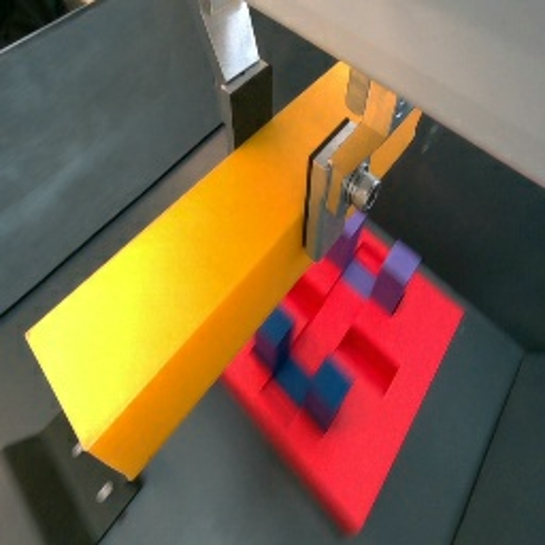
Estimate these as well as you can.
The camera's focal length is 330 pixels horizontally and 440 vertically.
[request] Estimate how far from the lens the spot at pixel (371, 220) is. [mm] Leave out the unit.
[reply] 513
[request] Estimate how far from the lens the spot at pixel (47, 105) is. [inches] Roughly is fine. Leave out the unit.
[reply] 18
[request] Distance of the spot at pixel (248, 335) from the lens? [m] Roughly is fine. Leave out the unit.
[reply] 0.16
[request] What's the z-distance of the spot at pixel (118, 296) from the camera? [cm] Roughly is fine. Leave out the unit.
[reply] 12
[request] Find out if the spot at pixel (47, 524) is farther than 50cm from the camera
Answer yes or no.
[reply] No.
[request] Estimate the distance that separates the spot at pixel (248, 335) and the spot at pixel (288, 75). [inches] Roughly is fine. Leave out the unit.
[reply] 18
